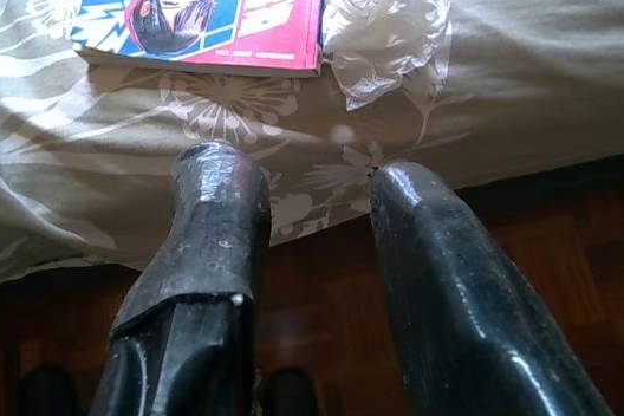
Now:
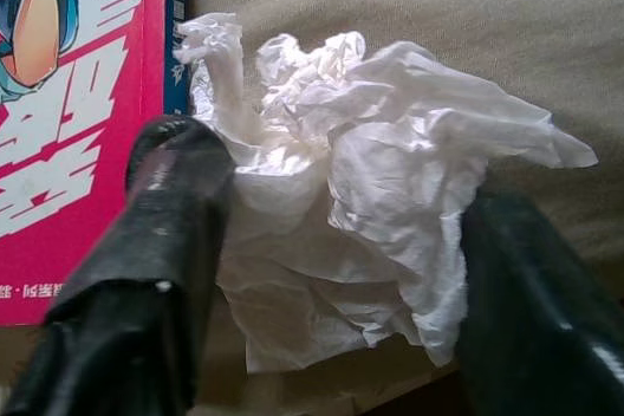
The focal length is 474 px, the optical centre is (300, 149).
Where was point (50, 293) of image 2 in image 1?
[266, 57]
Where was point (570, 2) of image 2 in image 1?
out of view
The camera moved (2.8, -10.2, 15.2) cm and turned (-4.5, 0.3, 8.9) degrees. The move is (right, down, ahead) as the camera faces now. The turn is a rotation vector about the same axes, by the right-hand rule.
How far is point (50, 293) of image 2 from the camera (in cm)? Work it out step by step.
Match in image 1: (266, 57)
Lens distortion: small
Without the rotation = (266, 57) rotated by (4.5, -0.3, -8.9) degrees = (246, 25)
Shift in y = 25 - 293 = -268 px
Pixels from centre = 25 - 149 = -124 px
Depth = (focal length × move down - pixels from centre × move ahead) / shift = (474 × (-10.2) - (-124) × 15.2) / (-268) = (-4834.8 - (-1884.8)) / (-268) = -2950 / (-268) = 11.0 cm
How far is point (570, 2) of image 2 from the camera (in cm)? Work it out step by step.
Match in image 1: out of view, so can't triangulate
Estimated depth ≈ 11.9 cm
